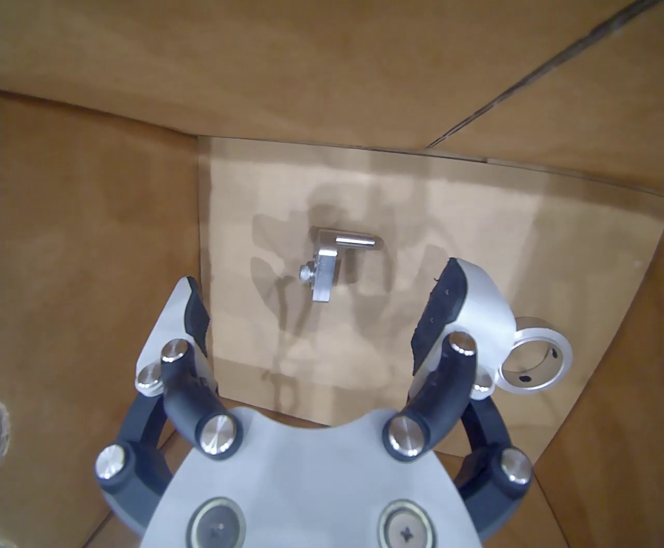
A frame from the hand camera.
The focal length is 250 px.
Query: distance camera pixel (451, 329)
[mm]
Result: 80
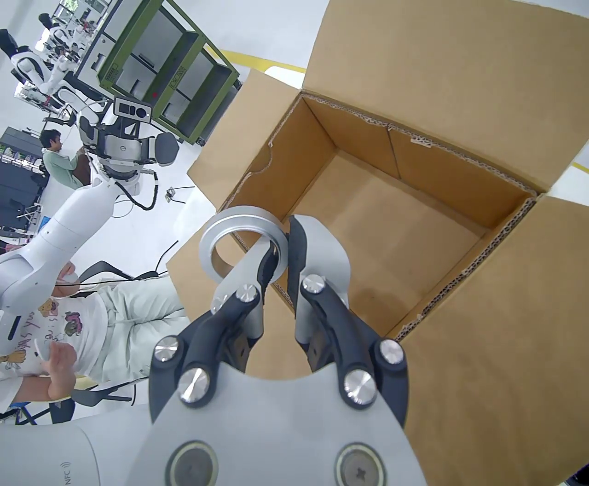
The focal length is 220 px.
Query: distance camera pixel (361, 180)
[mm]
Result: 399
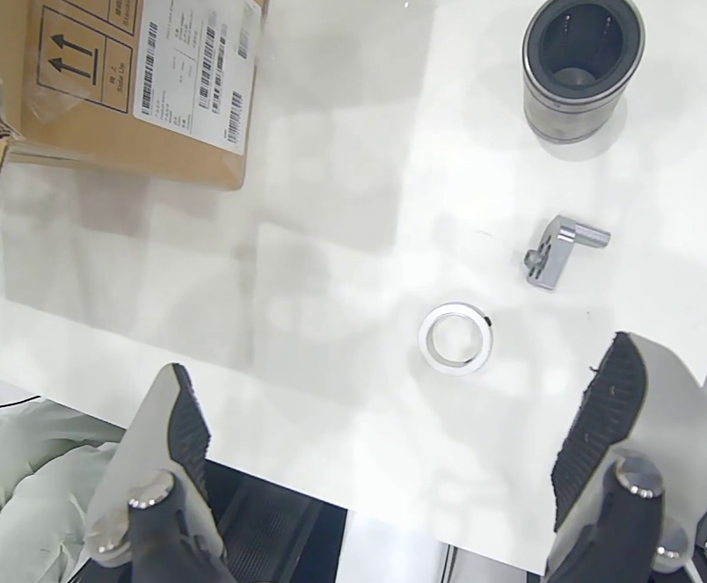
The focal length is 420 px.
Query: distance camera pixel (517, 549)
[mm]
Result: 271
